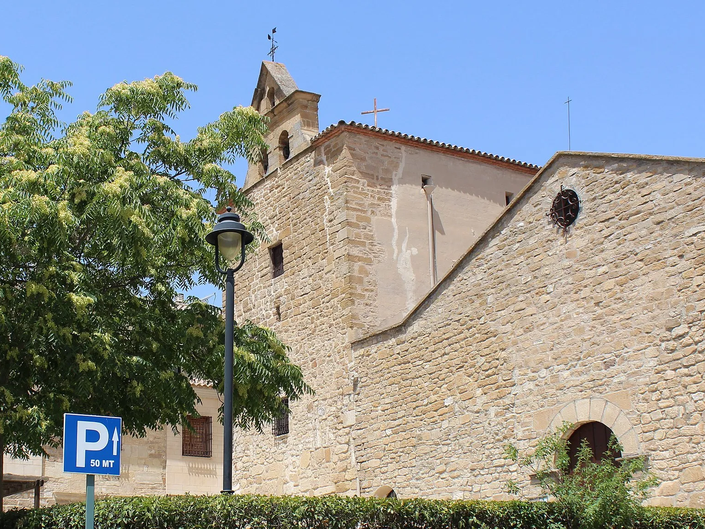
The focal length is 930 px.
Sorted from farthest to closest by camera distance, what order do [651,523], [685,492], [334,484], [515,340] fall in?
[334,484], [515,340], [685,492], [651,523]

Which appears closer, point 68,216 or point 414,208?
point 68,216

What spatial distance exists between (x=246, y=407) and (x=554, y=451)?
14.2ft

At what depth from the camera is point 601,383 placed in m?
13.4

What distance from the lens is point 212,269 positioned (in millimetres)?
12565

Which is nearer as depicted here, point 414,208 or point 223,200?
point 223,200

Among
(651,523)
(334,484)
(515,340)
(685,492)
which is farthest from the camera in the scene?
(334,484)

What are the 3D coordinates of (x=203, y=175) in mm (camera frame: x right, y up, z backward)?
(-2070, 1229, -12862)

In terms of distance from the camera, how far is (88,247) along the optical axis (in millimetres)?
11796

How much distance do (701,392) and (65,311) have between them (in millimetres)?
8092

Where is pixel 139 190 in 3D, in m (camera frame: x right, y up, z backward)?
(-2.74, 0.96, -11.91)

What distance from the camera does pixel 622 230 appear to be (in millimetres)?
13440

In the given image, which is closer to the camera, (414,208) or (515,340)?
(515,340)

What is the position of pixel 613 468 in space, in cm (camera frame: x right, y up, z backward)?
(295, -231, -1050)

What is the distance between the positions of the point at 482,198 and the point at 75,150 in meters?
11.5

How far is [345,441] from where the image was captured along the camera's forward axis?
1777 cm

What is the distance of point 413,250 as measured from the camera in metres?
19.5

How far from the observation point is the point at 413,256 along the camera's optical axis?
19.5 meters

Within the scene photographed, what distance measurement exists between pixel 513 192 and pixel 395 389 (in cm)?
684

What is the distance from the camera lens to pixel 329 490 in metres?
17.9

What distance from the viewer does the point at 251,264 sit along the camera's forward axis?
21.9 metres

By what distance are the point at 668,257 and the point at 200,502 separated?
7367 millimetres

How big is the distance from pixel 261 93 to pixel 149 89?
33.6ft
